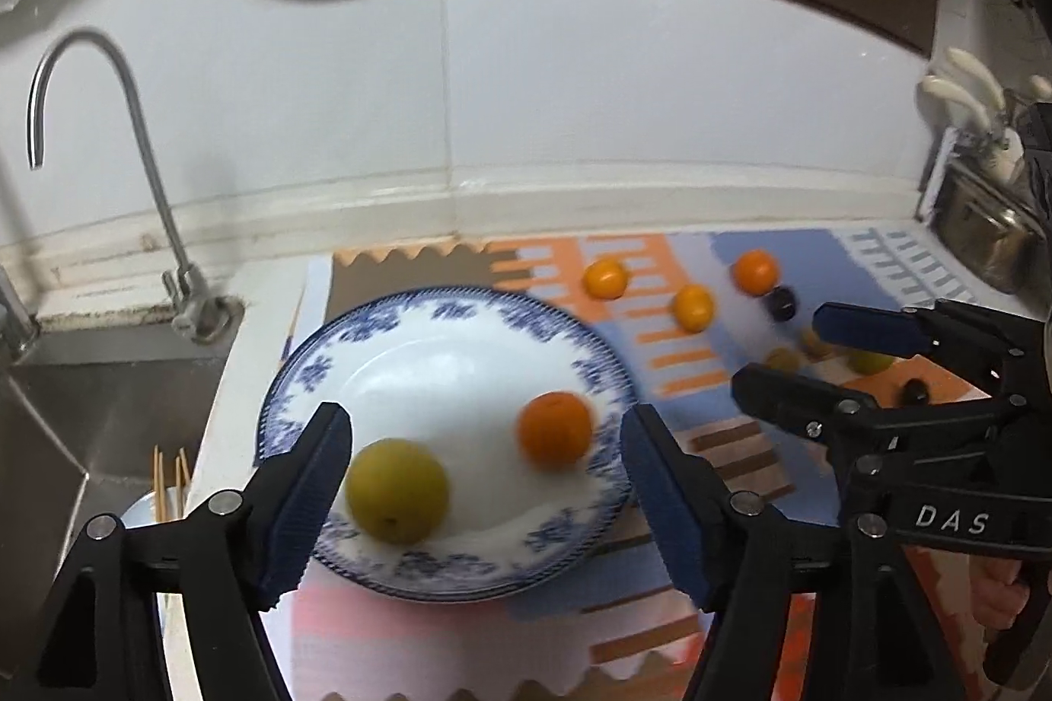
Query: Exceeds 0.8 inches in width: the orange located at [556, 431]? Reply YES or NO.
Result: YES
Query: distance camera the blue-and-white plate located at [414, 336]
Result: 309 millimetres
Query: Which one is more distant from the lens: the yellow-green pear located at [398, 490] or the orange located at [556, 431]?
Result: the orange
